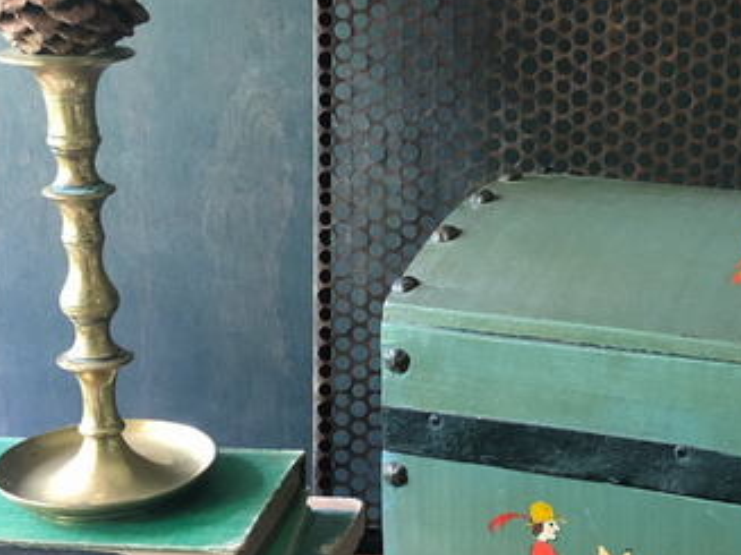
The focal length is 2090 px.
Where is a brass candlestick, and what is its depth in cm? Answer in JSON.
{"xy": [96, 361], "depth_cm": 108.0}
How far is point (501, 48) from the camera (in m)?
1.143
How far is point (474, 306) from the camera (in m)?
0.956
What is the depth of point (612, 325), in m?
0.932
